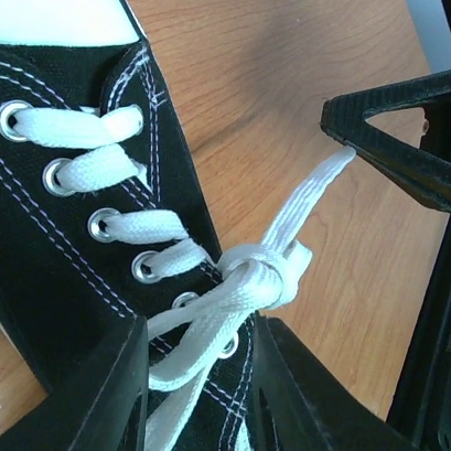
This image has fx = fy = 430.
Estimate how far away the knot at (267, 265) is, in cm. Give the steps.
Actual size ≈ 2.1 cm
Opposite edges: (241, 245), (298, 288)
Size in the image = sqrt((298 - 241)^2 + (288 - 245)^2) = 71 px
Depth = focal length * actual size / size in the image = 430 * 2.1 / 71 = 12.7 cm
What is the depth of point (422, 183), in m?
0.198
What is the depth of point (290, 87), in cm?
26.9
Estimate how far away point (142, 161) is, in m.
0.137
